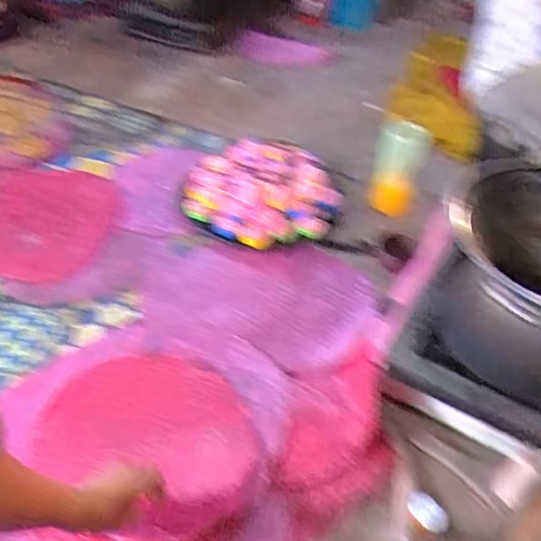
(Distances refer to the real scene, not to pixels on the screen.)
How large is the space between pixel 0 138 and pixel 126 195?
1.219 ft

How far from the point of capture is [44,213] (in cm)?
126.7

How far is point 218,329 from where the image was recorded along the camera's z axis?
1.03m

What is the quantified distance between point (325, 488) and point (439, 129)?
57.02 inches

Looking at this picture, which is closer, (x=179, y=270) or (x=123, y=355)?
(x=123, y=355)

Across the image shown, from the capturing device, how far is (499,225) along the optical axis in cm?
87.0

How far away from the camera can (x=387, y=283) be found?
3.742ft

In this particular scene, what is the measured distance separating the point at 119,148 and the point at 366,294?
2.676ft

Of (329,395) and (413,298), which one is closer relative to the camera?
(329,395)

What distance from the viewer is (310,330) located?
1055 mm

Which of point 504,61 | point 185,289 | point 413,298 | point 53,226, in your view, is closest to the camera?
point 413,298

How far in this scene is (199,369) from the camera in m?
0.95

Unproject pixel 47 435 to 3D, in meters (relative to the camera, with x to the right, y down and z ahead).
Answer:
(-0.345, 0.255, 0.846)

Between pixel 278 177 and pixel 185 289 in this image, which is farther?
pixel 278 177

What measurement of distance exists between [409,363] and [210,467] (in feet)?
1.09

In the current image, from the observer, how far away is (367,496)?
81.8 centimetres

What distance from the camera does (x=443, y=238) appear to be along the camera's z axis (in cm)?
103.1

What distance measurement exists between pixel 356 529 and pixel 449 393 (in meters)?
0.23

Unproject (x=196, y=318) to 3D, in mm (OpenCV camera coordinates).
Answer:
(-142, 92, 1054)

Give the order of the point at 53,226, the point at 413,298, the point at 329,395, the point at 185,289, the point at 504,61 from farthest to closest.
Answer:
the point at 504,61, the point at 53,226, the point at 185,289, the point at 413,298, the point at 329,395

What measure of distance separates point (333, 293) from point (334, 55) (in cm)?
119.9

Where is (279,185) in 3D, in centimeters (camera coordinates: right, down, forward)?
(2.2, -20.4, 130.4)

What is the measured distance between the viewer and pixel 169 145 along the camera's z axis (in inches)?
59.11
